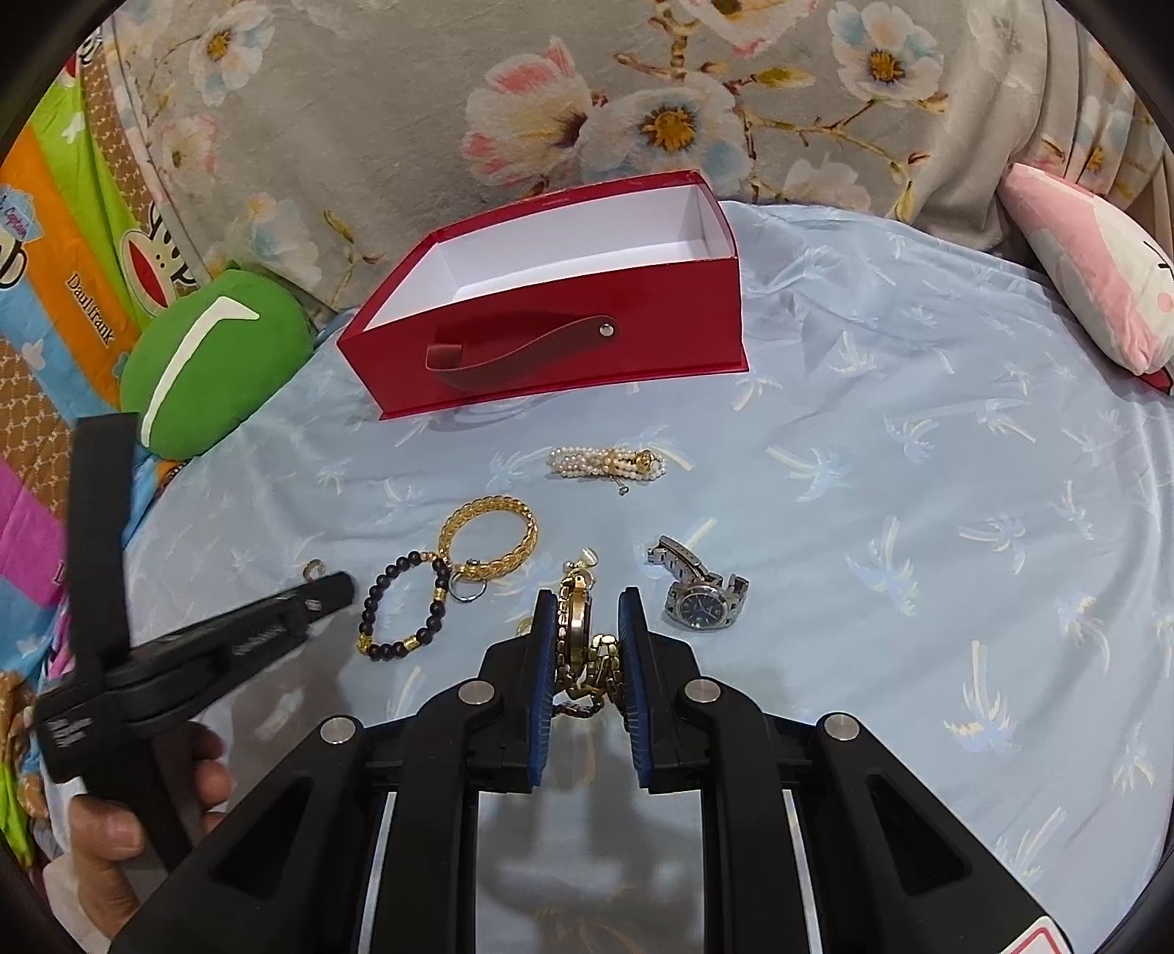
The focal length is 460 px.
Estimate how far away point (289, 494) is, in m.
0.344
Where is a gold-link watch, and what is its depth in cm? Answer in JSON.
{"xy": [580, 646], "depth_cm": 10.6}
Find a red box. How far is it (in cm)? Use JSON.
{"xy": [558, 316], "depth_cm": 30.1}
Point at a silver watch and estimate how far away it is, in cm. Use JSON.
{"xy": [701, 595], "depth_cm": 18.2}
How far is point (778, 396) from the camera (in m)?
0.289
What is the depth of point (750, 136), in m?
0.414
